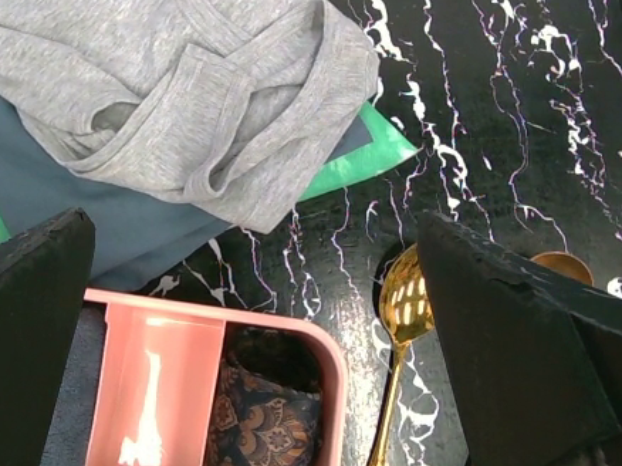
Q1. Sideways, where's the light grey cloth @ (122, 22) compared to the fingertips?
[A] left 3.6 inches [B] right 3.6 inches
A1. A

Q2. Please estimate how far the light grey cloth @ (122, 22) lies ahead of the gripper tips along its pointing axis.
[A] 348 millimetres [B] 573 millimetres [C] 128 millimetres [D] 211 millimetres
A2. D

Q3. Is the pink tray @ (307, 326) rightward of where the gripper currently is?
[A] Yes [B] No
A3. A

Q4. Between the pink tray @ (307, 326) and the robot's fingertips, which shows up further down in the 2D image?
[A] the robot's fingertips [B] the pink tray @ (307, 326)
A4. B

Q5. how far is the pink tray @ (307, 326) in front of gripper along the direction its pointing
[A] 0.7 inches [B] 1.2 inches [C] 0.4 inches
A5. B

